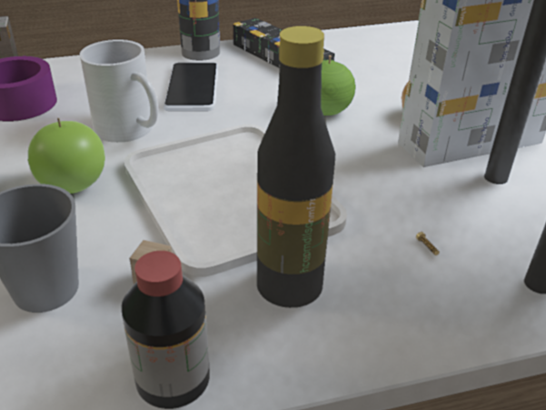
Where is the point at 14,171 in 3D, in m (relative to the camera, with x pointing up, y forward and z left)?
(0.039, 0.672, 0.298)

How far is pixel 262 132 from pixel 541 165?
32.8 cm

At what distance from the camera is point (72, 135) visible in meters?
0.601

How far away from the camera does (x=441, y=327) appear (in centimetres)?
50.1

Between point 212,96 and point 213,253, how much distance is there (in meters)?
0.315

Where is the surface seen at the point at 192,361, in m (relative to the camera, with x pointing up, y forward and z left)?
(-0.109, 0.410, 0.056)

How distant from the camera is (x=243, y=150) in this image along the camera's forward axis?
0.711 m

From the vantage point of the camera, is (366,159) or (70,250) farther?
(366,159)

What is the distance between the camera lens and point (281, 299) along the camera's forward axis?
50.9cm

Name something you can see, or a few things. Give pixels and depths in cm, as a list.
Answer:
- tray (207, 196): 63.5 cm
- bottle (166, 333): 38.3 cm

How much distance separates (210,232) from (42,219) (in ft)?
0.522

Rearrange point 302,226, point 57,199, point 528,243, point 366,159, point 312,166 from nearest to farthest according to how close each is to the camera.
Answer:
point 312,166 → point 302,226 → point 57,199 → point 528,243 → point 366,159

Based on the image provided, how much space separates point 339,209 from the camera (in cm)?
60.9

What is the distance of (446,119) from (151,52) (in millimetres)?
505

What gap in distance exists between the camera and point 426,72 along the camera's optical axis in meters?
0.649

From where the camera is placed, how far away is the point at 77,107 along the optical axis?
31.39 inches

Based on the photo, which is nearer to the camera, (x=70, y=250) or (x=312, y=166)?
(x=312, y=166)

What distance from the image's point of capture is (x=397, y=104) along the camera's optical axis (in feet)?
2.684
